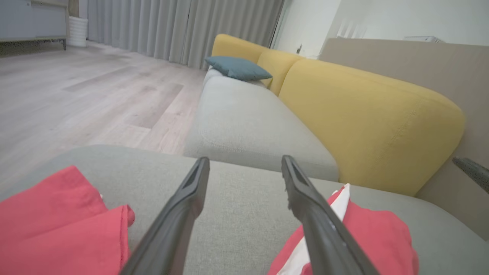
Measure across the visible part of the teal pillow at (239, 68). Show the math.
Physical size ≈ 64.6 cm
Opposite edges: (205, 59), (271, 77)
Apparent size = √((271 − 205)² + (77 − 59)²) = 68 px
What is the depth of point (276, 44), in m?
3.03
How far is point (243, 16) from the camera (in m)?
3.15
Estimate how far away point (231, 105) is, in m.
0.84
